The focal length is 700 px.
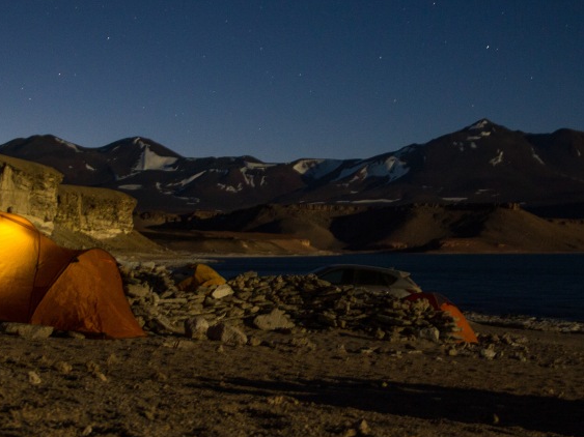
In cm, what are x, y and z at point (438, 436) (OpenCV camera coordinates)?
(149, 222, 712)

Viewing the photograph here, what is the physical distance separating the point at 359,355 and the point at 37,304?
20.3 feet

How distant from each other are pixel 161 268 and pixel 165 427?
44.5 ft

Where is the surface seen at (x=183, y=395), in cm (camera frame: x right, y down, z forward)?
(-130, 211, 842)

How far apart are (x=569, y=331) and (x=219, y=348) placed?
1861 centimetres

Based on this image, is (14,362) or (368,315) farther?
(368,315)

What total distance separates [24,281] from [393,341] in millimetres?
8011

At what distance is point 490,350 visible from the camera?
1505 centimetres

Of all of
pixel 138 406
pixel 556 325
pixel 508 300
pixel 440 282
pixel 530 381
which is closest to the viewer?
pixel 138 406

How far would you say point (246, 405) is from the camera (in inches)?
315

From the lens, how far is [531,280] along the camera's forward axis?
6624 centimetres

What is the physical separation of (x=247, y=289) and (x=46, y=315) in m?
6.02

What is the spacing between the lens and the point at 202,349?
42.4 feet

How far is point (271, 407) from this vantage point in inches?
313

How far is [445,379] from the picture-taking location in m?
11.3

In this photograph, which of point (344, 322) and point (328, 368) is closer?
point (328, 368)

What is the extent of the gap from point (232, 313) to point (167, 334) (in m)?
2.94

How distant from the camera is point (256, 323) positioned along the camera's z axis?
16724mm

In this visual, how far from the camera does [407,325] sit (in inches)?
668

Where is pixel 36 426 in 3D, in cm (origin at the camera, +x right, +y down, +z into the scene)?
(-226, 185, 631)

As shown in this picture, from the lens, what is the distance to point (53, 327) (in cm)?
1327

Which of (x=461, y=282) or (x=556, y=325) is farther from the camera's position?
(x=461, y=282)

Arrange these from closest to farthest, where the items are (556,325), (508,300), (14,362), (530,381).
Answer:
(14,362), (530,381), (556,325), (508,300)
